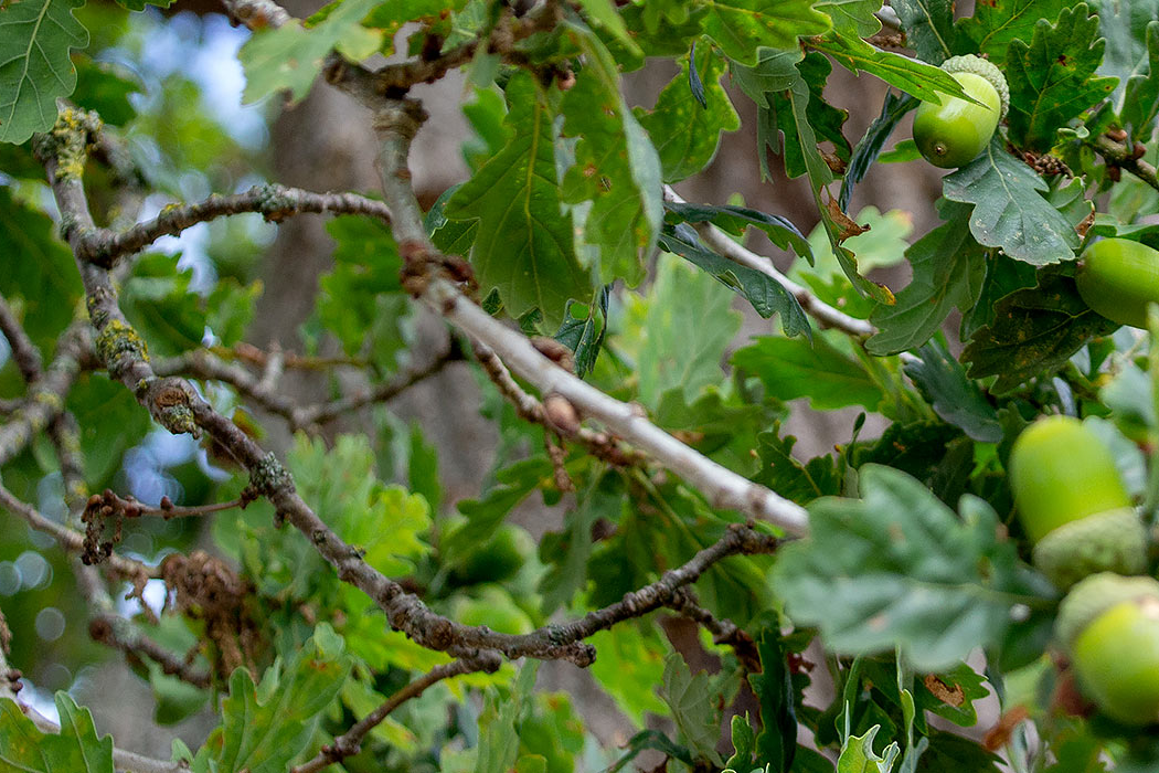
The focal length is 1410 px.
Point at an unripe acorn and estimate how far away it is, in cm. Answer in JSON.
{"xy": [1140, 285], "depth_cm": 26.9}
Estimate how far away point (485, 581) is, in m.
0.449
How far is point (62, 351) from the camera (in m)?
0.449
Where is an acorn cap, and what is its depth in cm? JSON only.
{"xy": [1104, 601], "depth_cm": 18.2}
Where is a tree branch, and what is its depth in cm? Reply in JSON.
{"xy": [224, 207], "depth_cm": 32.6}
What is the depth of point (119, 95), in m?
0.451
